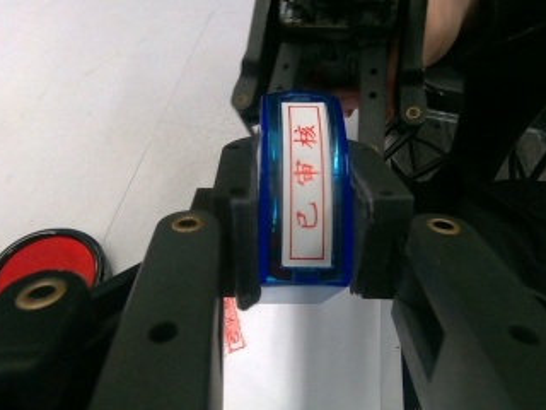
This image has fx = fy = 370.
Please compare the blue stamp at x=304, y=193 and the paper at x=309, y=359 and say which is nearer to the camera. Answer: blue stamp
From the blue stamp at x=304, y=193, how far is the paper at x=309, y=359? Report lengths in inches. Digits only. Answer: 5.7
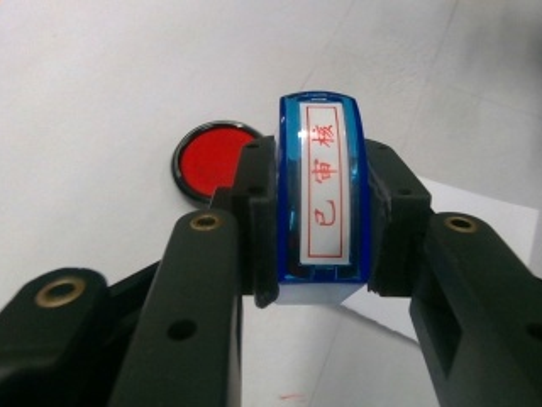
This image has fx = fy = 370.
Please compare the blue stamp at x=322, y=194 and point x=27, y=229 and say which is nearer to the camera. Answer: blue stamp at x=322, y=194
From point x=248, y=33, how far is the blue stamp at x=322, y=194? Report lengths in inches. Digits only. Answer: 11.1
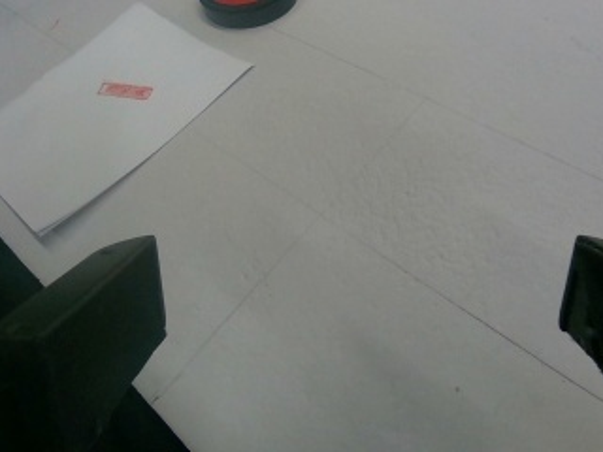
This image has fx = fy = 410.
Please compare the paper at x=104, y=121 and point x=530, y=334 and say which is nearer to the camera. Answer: point x=530, y=334
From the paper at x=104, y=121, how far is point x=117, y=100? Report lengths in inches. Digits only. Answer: 0.7
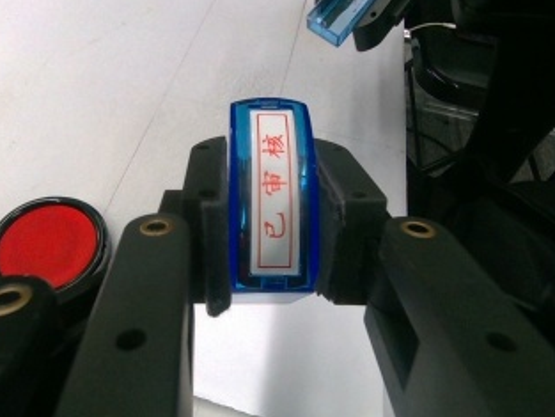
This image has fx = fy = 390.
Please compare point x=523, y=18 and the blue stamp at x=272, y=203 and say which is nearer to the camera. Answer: blue stamp at x=272, y=203
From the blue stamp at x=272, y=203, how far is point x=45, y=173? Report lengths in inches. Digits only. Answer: 8.6
